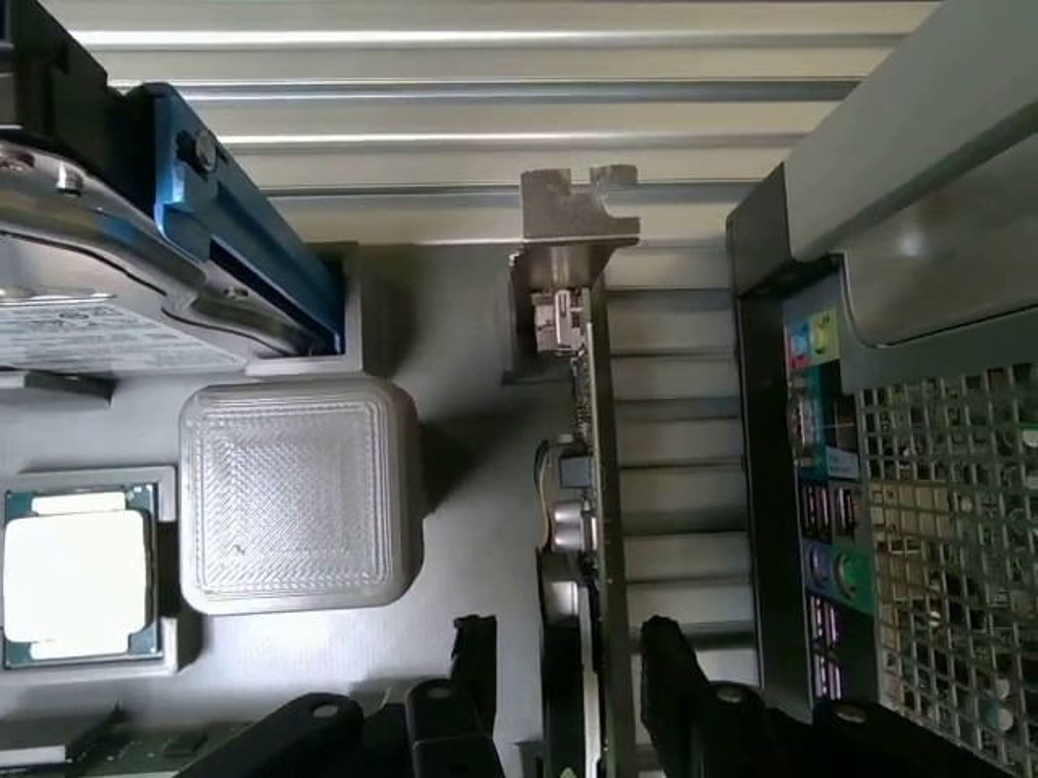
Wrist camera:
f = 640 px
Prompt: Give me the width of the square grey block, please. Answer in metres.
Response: 0.029

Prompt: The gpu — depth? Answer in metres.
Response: 0.142

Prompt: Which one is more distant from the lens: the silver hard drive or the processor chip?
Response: processor chip

